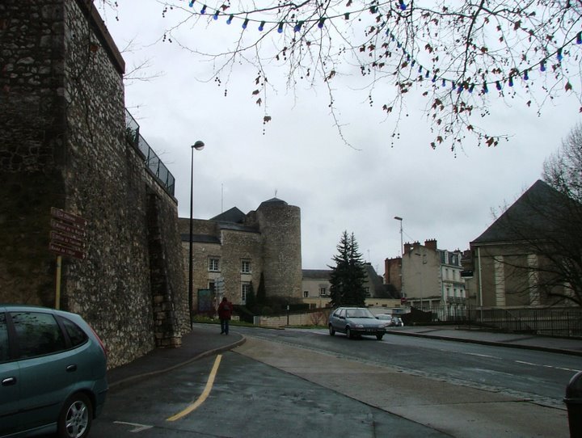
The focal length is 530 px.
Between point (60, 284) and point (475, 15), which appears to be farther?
point (60, 284)

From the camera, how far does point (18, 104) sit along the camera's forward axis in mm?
9938

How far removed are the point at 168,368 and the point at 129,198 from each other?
5.48 m

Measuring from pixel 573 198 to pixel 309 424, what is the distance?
2280 centimetres

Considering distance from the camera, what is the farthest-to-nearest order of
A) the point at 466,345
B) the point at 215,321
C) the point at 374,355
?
the point at 215,321 → the point at 466,345 → the point at 374,355

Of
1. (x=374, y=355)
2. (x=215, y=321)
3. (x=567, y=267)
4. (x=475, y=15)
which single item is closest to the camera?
(x=475, y=15)

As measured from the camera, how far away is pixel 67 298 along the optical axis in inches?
374

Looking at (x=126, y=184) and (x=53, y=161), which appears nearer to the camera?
(x=53, y=161)

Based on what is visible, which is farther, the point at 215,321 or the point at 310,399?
the point at 215,321

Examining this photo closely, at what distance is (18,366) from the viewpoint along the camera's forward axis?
5.32 metres

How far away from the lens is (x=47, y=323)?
6047 mm

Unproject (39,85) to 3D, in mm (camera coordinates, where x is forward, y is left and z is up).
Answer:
(9977, 4728, 2512)

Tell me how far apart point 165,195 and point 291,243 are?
4895 cm

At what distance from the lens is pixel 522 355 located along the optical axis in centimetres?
1819

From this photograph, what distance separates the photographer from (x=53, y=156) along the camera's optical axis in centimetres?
980

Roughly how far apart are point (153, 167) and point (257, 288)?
50008mm

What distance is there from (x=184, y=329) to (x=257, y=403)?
14.8 meters

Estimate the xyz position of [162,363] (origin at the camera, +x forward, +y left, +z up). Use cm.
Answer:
(1304, 316, -354)

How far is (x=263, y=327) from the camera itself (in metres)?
35.3

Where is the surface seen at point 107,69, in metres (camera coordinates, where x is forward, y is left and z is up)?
(13.55, 4.67, 3.83)

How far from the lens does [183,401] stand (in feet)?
28.5

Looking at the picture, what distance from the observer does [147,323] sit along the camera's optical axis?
16.0m

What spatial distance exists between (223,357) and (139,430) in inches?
353
